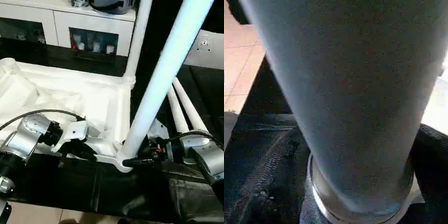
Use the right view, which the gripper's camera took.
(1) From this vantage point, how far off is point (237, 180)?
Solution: About 15.6 centimetres
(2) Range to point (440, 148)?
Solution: About 7.3 centimetres
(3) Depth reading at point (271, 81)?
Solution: About 22.6 centimetres
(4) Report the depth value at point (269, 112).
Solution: About 19.8 centimetres
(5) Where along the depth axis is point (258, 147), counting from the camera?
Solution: About 17.2 centimetres
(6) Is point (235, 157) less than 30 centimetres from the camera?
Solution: Yep
